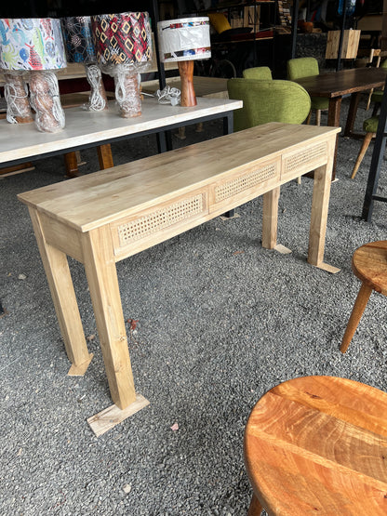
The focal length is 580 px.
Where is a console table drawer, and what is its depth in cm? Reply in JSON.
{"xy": [158, 223], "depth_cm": 222.9}
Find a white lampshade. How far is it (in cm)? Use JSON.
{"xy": [184, 39], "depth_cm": 292.7}
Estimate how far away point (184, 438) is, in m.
2.259
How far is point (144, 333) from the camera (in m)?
2.810
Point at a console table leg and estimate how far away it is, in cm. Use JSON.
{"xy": [109, 313], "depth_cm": 217.8}
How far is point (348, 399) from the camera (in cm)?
181.8
